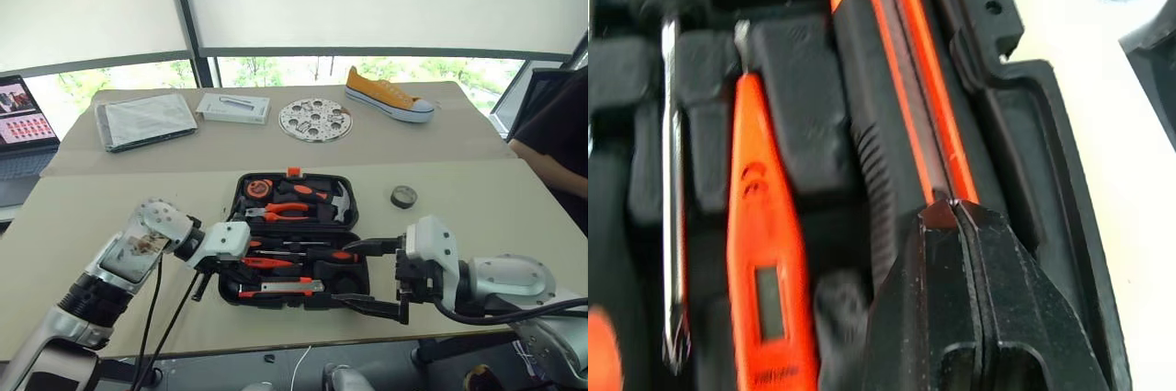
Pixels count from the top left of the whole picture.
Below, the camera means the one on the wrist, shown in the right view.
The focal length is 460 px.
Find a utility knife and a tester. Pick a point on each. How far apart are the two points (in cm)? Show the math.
Utility knife: at (895, 52), depth ~ 11.9 cm
Tester: at (760, 261), depth ~ 10.3 cm
Gap in the image plane ~ 6.0 cm
Depth gap = 11.9 - 10.3 = 1.6 cm
Distance = sqrt(gap in the image plane**2 + depth gap**2) = sqrt(6.0**2 + 1.6**2) = 6.2 cm
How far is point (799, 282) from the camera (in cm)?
10.3
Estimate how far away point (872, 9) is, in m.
0.120
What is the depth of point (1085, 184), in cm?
10.7
